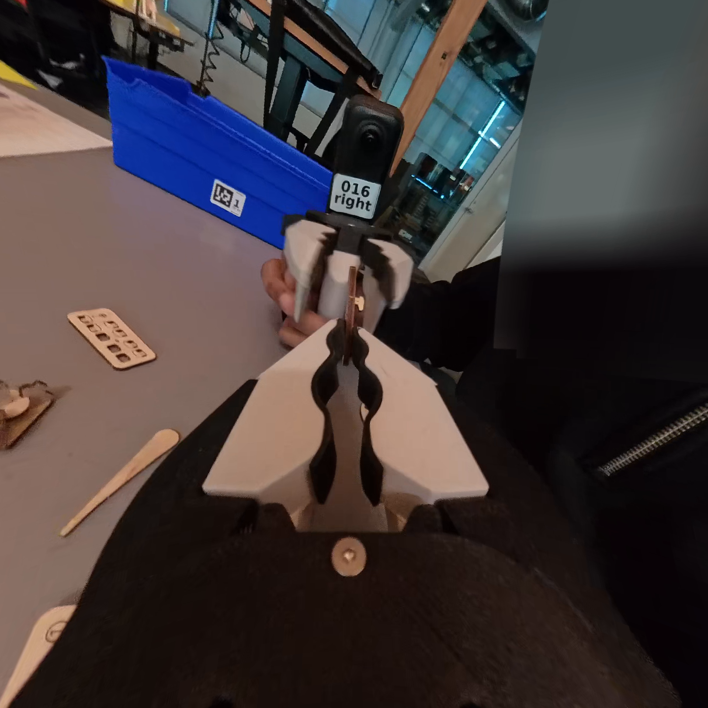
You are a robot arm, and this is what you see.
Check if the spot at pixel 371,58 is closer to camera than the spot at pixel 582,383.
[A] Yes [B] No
[B]
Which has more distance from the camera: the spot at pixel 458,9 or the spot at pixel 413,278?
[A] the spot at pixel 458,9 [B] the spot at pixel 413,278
[B]
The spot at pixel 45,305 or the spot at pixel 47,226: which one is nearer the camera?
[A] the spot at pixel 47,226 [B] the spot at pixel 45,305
[B]
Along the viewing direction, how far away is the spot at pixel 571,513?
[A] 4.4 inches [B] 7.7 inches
[B]
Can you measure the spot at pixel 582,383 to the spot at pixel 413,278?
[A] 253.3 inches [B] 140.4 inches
[B]
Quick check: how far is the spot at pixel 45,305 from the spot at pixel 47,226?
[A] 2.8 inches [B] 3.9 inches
[B]
